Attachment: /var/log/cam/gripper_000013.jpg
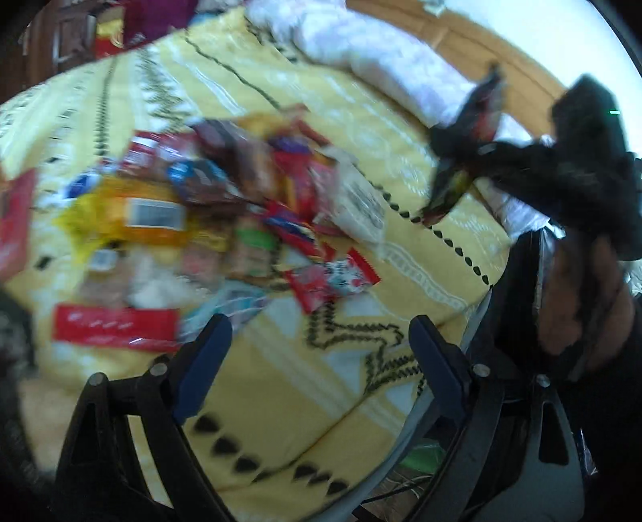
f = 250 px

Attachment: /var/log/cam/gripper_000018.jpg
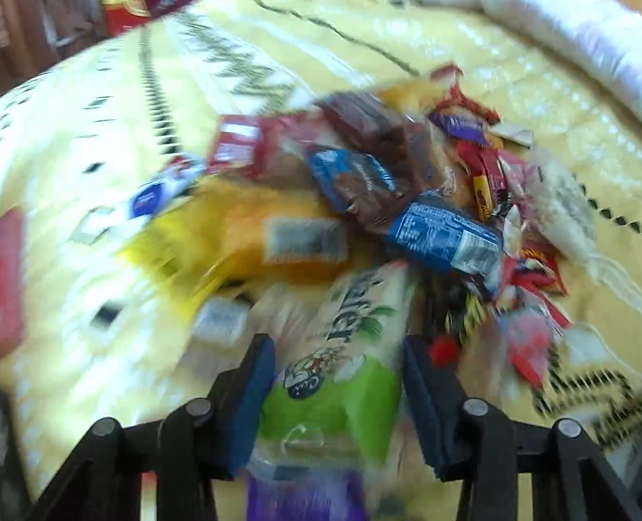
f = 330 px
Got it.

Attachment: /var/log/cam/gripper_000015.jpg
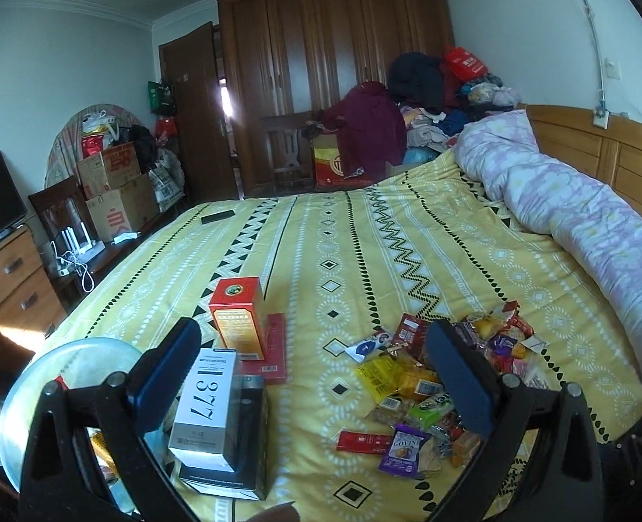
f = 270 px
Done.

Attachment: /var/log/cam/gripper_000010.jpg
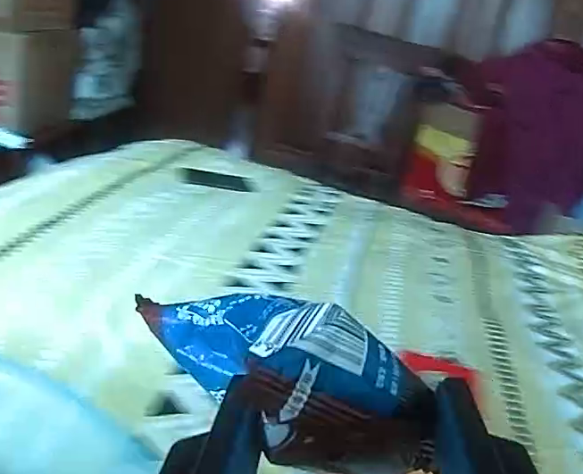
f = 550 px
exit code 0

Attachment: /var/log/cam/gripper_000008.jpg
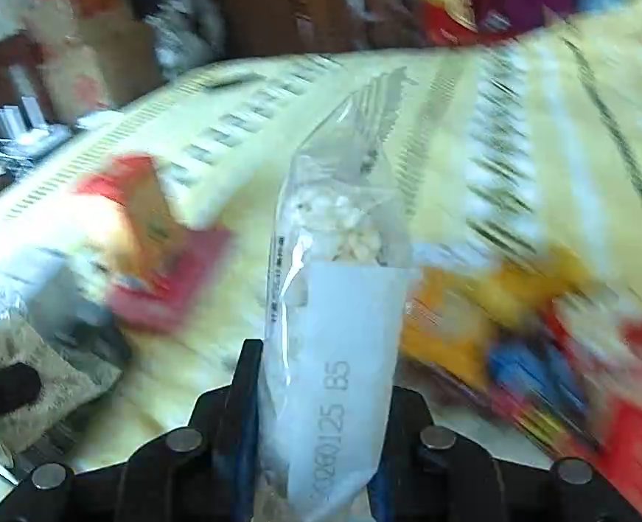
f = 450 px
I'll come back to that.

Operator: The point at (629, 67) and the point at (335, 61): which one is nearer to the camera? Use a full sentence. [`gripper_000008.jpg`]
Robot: Out of the point at (629, 67) and the point at (335, 61), closest to the camera is the point at (629, 67).
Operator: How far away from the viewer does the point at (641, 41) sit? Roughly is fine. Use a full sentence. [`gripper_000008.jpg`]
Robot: The camera depth at the point at (641, 41) is 80 cm.
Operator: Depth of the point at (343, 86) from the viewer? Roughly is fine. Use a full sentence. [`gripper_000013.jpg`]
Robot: The camera is separated from the point at (343, 86) by 48 cm.
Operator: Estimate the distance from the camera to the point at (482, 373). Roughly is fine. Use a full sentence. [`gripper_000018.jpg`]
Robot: Measured from the camera, the point at (482, 373) is 12 cm away.
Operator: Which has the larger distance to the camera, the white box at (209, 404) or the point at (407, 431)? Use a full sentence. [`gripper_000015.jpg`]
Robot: As for the white box at (209, 404) and the point at (407, 431), the farther away is the point at (407, 431).
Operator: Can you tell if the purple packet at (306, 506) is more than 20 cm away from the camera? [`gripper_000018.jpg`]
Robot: nope
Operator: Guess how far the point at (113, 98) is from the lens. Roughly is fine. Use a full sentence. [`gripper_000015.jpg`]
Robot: From where the picture was taken, the point at (113, 98) is about 141 cm away.
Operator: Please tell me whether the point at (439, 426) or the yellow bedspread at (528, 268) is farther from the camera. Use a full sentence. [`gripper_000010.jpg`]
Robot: Between the yellow bedspread at (528, 268) and the point at (439, 426), the one that lies farther from the camera is the yellow bedspread at (528, 268).
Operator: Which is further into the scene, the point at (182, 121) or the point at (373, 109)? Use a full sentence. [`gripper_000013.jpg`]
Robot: Between the point at (182, 121) and the point at (373, 109), the greater distance from the camera belongs to the point at (373, 109).
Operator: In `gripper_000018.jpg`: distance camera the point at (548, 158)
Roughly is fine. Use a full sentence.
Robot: Seen from the camera, the point at (548, 158) lies at a depth of 19 cm.
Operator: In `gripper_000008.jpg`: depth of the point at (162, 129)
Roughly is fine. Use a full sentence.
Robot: The image puts the point at (162, 129) at a depth of 92 cm.
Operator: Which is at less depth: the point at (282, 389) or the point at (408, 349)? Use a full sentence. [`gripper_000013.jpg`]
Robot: Checking the point at (282, 389) against the point at (408, 349), the one with less depth is the point at (282, 389).
